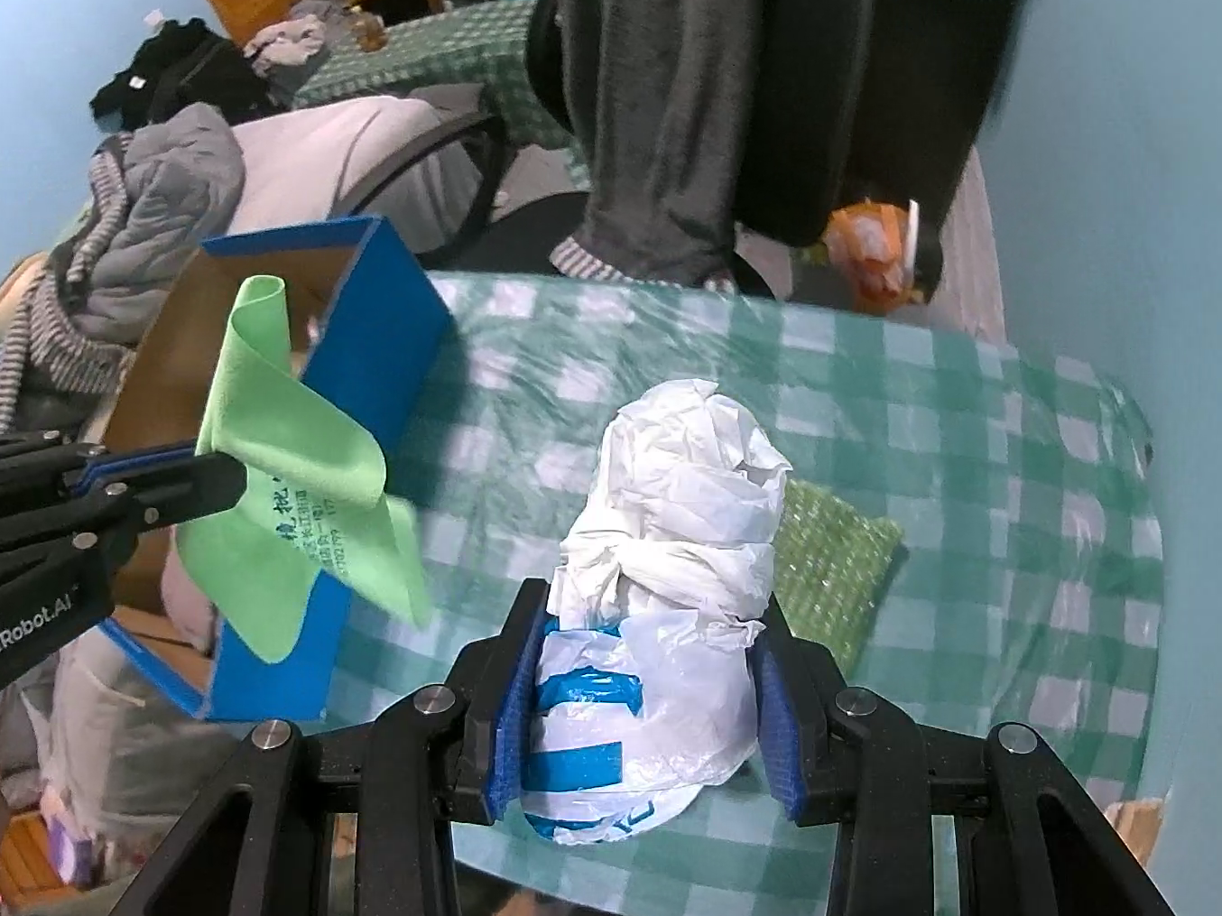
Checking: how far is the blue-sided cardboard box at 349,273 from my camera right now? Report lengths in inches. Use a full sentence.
From where the picture was taken, the blue-sided cardboard box at 349,273 is about 10.5 inches away.
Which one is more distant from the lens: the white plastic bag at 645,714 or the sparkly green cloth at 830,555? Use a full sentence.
Of the white plastic bag at 645,714 and the sparkly green cloth at 830,555, the camera is farther from the sparkly green cloth.
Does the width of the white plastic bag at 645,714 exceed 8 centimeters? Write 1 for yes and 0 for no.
0
